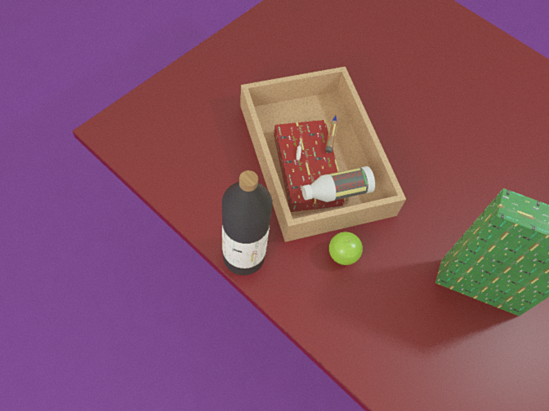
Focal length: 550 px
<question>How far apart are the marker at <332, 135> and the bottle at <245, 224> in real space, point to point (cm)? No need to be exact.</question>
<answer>Approximately 40 centimetres.</answer>
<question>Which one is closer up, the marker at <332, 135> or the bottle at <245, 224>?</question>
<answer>The bottle.</answer>
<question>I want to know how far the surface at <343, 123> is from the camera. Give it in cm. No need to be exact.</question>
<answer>Approximately 134 centimetres.</answer>
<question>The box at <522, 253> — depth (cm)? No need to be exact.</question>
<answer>Approximately 95 centimetres.</answer>
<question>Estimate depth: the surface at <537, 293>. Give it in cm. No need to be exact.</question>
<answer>Approximately 104 centimetres.</answer>
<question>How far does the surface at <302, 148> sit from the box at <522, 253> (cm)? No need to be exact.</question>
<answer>Approximately 51 centimetres.</answer>
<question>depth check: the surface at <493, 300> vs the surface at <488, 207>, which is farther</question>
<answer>The surface at <493, 300>.</answer>
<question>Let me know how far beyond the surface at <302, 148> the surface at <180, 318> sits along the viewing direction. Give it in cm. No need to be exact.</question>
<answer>Approximately 72 centimetres.</answer>
